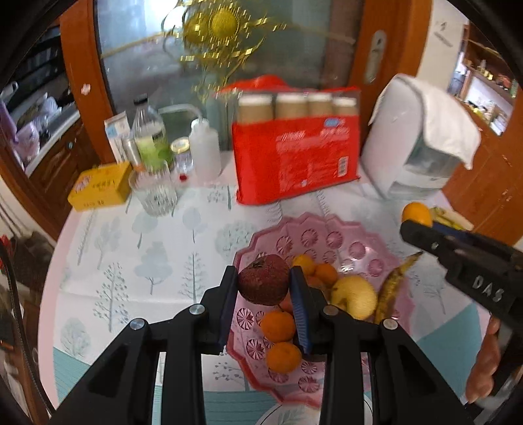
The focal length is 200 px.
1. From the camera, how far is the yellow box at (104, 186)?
About 14 in from the camera.
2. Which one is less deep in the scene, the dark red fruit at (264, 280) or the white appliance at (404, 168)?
It looks like the dark red fruit is nearer.
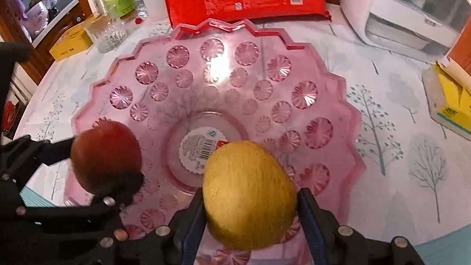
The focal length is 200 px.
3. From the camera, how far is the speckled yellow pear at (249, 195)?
About 4 in from the camera.
